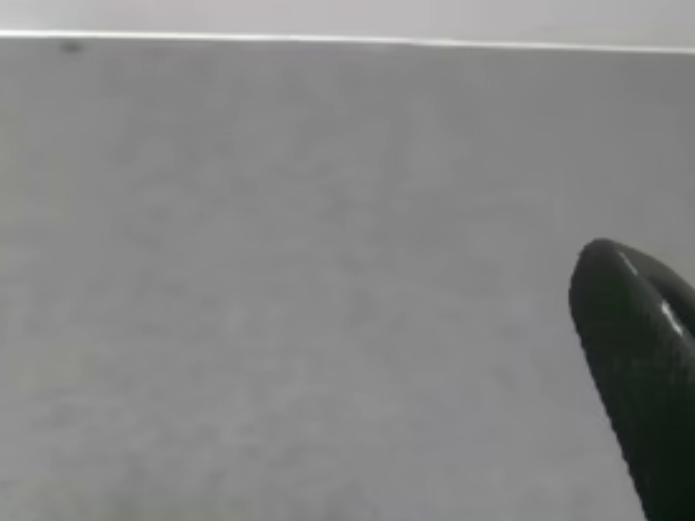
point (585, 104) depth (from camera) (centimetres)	73
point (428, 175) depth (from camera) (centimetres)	61
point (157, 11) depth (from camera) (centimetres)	65
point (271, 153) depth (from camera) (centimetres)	59
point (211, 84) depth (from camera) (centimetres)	64
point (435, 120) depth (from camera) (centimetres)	67
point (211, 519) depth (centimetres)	37
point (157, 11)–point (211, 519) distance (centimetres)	44
